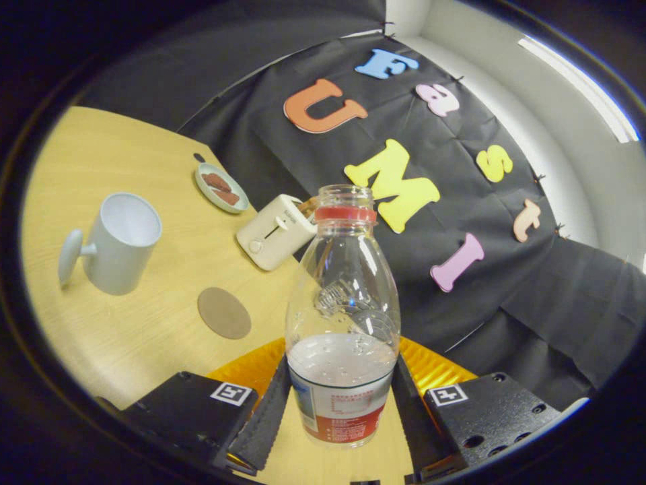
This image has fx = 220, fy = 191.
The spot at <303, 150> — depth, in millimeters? 788 mm
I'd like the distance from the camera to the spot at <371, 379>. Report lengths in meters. 0.086 m
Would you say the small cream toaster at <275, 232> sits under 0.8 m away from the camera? yes
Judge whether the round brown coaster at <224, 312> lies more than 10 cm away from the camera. yes
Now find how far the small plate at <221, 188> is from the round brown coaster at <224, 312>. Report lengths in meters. 0.467 m
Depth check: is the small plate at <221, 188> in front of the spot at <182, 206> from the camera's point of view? no
